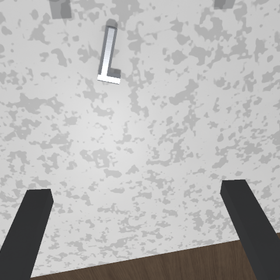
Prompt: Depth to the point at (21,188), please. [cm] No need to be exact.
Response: 30 centimeters.

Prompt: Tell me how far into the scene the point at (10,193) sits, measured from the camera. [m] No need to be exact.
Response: 0.30 meters.

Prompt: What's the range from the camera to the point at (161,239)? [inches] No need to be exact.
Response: 14 inches.

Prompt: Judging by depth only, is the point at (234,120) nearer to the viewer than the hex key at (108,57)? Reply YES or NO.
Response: NO.

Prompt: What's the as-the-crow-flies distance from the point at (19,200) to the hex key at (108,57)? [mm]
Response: 193 millimeters.

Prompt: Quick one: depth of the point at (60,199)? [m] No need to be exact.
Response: 0.31 meters.

